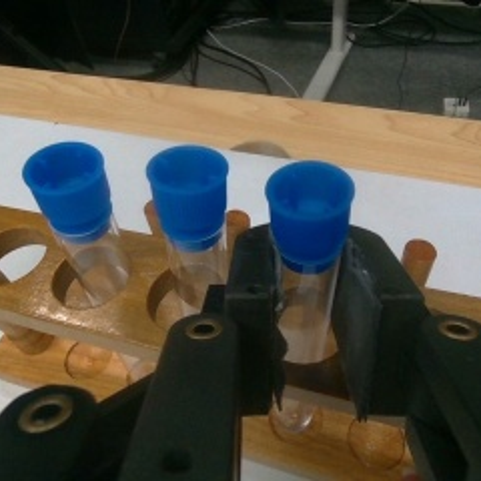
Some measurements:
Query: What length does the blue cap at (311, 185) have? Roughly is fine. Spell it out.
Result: two centimetres
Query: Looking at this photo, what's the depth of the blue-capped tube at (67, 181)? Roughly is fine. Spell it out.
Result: nine centimetres
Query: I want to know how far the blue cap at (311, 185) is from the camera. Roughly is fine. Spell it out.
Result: seven centimetres
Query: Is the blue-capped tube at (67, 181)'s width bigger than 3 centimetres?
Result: nope
